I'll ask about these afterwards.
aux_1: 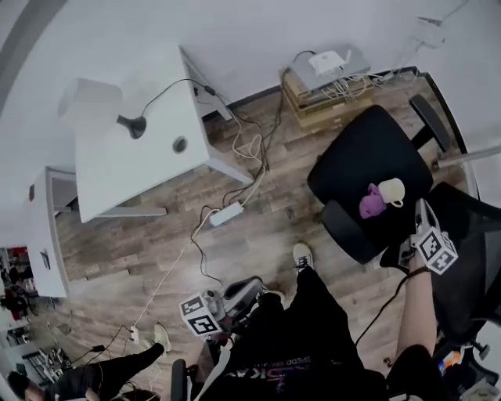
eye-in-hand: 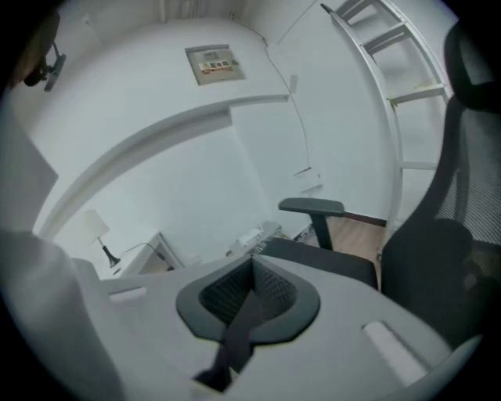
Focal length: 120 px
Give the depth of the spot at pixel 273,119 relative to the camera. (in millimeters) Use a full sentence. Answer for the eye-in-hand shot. The distance from the camera to the spot at pixel 273,119 is 1010 mm.
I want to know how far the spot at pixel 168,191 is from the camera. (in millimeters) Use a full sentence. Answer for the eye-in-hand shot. Relative to the camera, the spot at pixel 168,191 sits at a depth of 833 mm.
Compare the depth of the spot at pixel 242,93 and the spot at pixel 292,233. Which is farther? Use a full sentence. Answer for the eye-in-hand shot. Of the spot at pixel 242,93 and the spot at pixel 292,233, the more remote from the camera is the spot at pixel 292,233.
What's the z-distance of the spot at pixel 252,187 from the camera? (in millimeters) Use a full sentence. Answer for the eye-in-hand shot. Relative to the camera, the spot at pixel 252,187 sits at a depth of 1085 mm.
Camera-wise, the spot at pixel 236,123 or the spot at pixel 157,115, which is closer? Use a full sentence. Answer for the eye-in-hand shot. Of the spot at pixel 157,115 and the spot at pixel 236,123, the one nearer the lens is the spot at pixel 157,115.
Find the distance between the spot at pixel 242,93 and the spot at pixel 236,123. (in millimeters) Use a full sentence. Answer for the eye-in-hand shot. Going straight from the spot at pixel 242,93 to the spot at pixel 236,123 covers 287 mm.
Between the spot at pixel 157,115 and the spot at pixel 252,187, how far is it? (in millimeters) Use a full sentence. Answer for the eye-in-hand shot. The spot at pixel 252,187 and the spot at pixel 157,115 sit about 983 mm from each other.
